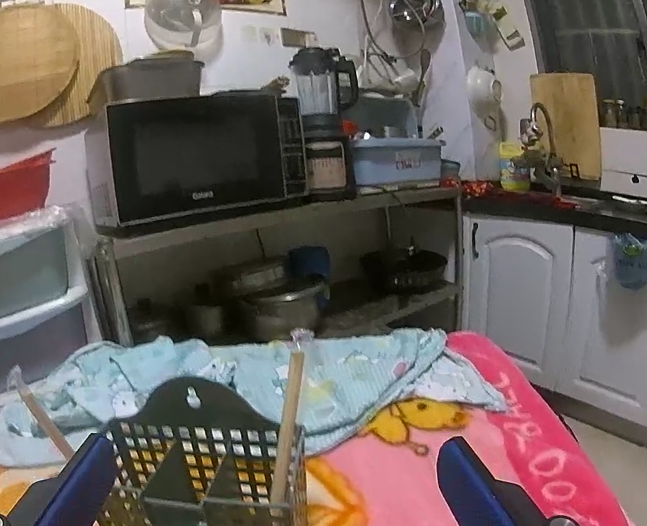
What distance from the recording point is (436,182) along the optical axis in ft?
4.61

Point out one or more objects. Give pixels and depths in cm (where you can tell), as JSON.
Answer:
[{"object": "dark perforated utensil holder", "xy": [207, 491]}, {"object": "microwave", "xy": [200, 156], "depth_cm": 81.2}, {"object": "crumpled light-blue cloth", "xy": [280, 378]}]

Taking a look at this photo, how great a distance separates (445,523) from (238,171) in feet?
2.53

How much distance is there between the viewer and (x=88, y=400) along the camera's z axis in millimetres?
468

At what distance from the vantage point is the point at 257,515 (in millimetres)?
224

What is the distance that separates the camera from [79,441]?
0.43 m

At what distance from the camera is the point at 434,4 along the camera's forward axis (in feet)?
4.69

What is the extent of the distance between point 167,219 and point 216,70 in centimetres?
65.6

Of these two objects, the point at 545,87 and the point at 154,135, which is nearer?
the point at 154,135

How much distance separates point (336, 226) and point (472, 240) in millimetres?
508

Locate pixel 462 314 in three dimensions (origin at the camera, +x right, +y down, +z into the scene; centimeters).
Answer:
(52.9, 18.0, 148.3)

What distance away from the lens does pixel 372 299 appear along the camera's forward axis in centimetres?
134.5

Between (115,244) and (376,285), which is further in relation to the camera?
(376,285)

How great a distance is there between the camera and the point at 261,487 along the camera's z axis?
0.995ft

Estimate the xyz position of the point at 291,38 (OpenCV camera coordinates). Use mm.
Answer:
(-90, -829, 1335)

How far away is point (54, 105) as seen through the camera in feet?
2.85

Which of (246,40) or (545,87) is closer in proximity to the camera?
(246,40)

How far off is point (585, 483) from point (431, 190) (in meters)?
1.09
